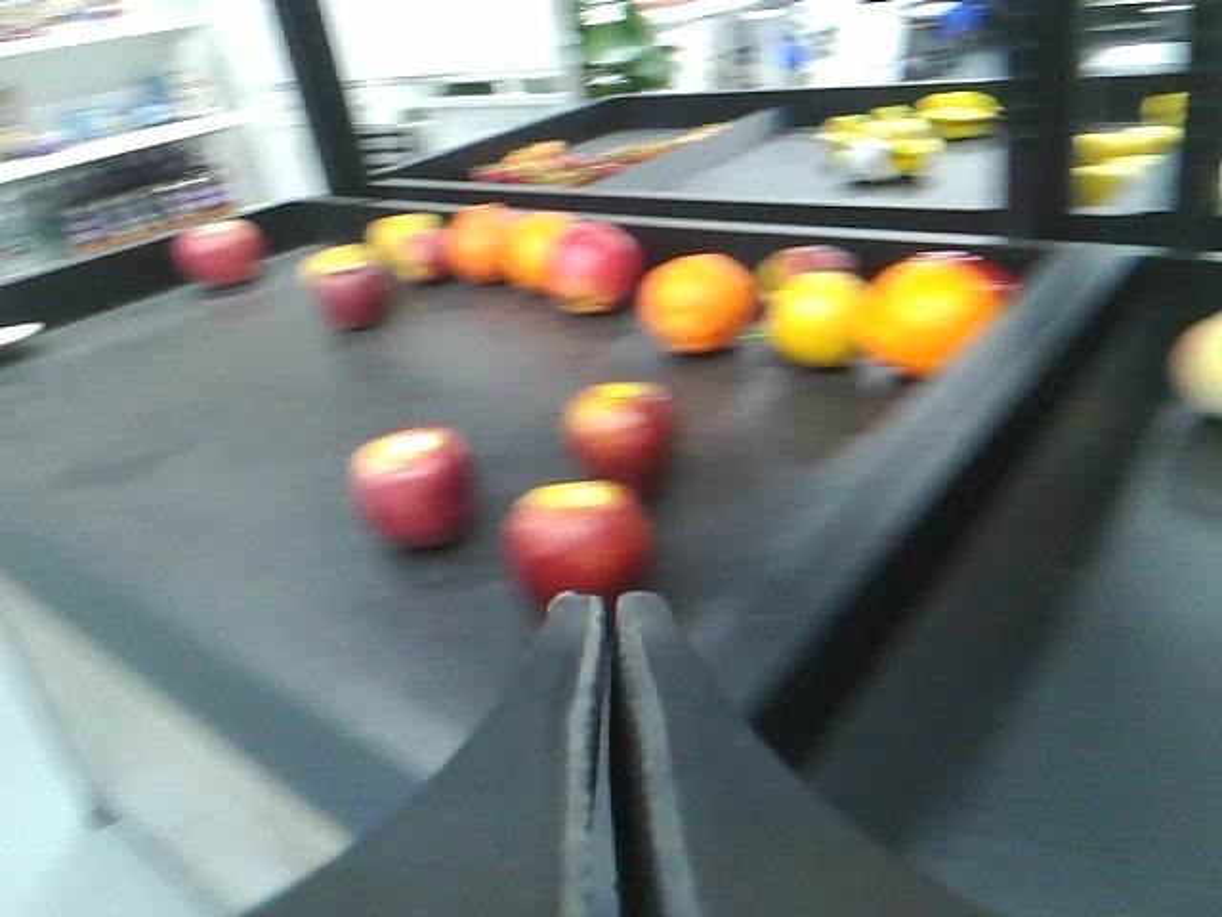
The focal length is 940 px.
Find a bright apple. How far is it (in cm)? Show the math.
Location: (579, 535)
Edge pixels: (507, 546), (652, 537)
Size in the image = sqrt((652 - 507)**2 + (546 - 537)**2) = 145 px
Actual size ~ 8.2 cm
Depth = focal length * actual size / size in the image = 940 * 8.2 / 145 = 53.2 cm
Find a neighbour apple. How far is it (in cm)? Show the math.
Location: (409, 476)
Edge pixels: (407, 430), (416, 548)
Size in the image = sqrt((416 - 407)**2 + (548 - 430)**2) = 118 px
Actual size ~ 8.1 cm
Depth = focal length * actual size / size in the image = 940 * 8.1 / 118 = 64.5 cm
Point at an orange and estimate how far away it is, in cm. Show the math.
Location: (697, 300)
Edge pixels: (690, 257), (703, 349)
Size in the image = sqrt((703 - 690)**2 + (349 - 257)**2) = 93 px
Actual size ~ 8.8 cm
Depth = focal length * actual size / size in the image = 940 * 8.8 / 93 = 88.9 cm
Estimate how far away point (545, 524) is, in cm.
52.4
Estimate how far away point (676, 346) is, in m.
0.891
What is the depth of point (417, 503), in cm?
61.8
